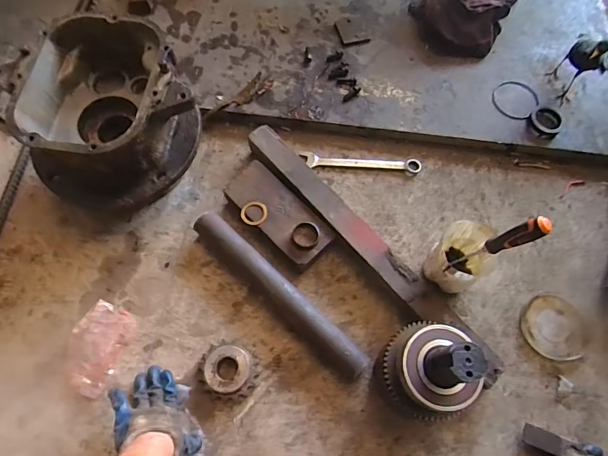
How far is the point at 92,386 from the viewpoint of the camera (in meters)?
0.645

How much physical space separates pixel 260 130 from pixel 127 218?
12.08 inches

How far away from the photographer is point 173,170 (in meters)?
0.706

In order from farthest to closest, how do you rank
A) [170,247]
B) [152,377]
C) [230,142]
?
[230,142], [170,247], [152,377]

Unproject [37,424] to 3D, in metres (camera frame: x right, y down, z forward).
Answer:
(-0.417, 0.308, 0.625)

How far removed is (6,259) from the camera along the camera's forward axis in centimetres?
73.7

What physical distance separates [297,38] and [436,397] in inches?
31.60

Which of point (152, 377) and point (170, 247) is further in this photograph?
point (170, 247)

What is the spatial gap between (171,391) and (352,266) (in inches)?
14.86

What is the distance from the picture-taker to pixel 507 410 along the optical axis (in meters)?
0.631

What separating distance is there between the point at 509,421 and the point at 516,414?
0.63 inches

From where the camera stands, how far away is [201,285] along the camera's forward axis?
28.48 inches

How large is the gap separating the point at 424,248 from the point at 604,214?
0.379m

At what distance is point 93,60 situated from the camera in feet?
2.472

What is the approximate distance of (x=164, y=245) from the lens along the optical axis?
752mm

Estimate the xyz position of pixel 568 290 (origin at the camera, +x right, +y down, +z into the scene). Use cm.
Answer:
(48.5, 11.5, 70.8)

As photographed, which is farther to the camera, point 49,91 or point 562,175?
point 562,175

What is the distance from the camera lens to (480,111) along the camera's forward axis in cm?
84.4

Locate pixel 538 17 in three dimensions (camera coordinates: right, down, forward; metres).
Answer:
(0.581, -0.521, 0.957)

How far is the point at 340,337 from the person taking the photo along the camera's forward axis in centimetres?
64.5

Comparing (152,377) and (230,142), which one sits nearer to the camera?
(152,377)

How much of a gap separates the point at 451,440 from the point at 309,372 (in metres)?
0.249

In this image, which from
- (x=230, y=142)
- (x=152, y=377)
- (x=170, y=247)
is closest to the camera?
(x=152, y=377)
